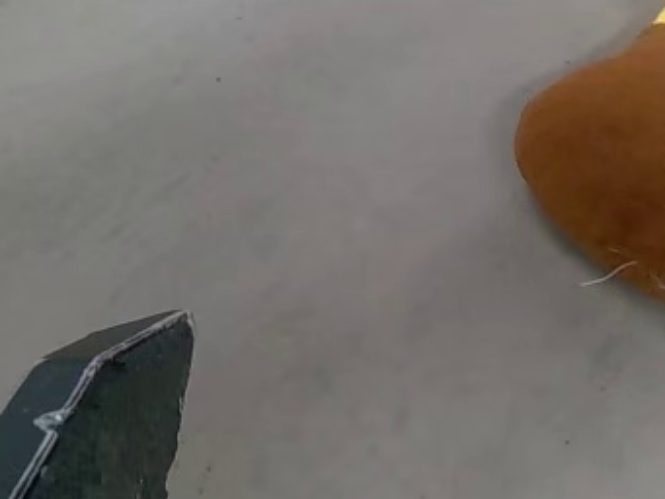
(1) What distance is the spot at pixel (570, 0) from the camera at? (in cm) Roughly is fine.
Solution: 28
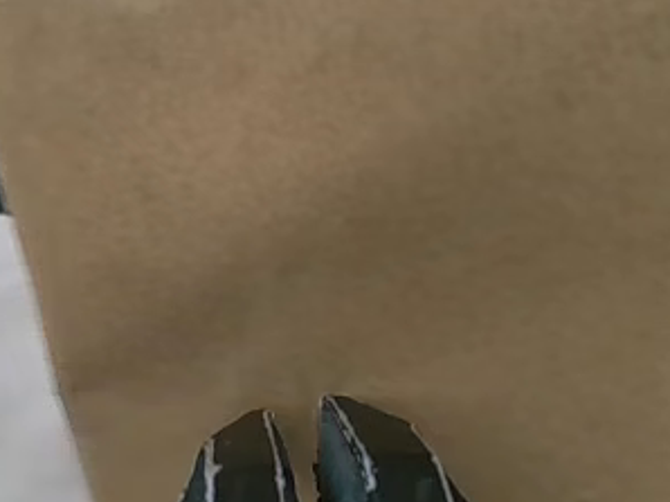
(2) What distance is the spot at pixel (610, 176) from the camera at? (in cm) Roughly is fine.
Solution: 9
